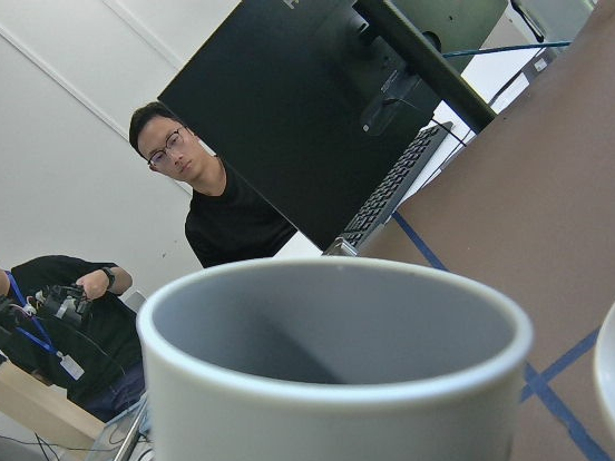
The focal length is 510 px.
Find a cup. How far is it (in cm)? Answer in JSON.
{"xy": [340, 423], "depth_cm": 8.8}
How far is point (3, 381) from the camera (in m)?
1.51
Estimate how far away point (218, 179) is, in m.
1.62
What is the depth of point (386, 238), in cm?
69.4
